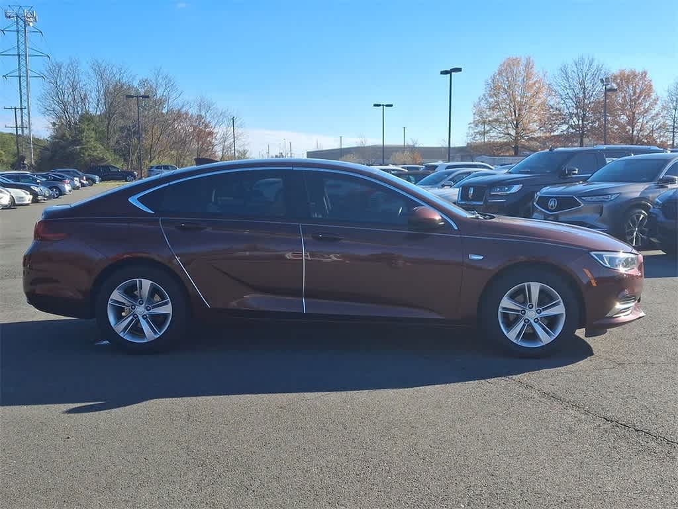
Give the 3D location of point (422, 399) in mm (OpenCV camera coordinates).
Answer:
(577, 997, 4375)

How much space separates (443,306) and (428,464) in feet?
6.59

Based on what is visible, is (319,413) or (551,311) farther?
(551,311)

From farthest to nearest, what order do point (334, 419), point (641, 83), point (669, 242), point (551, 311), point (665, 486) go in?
point (641, 83) → point (669, 242) → point (551, 311) → point (334, 419) → point (665, 486)

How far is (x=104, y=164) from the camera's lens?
217ft

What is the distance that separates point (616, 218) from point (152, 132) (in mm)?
68544

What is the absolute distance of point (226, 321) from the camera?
5.44 metres

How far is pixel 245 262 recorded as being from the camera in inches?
209

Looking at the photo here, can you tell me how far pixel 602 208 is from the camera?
10.9 metres

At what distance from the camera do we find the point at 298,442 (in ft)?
12.2

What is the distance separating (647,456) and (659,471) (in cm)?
17

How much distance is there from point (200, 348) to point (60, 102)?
7478 cm

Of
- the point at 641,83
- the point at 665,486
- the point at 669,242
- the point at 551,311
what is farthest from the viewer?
the point at 641,83

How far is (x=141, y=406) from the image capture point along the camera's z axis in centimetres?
428

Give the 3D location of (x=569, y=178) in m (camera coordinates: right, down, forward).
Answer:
(5.14, -1.69, 14.17)

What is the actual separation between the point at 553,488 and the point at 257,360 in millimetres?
2732

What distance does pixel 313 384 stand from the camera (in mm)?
4688

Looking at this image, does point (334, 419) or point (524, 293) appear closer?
point (334, 419)

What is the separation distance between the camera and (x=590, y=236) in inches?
219

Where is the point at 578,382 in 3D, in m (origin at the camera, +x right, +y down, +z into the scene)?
(1.77, 0.95, 4.71)

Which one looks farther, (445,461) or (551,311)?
(551,311)

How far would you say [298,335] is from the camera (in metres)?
6.00

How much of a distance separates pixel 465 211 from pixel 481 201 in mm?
8863
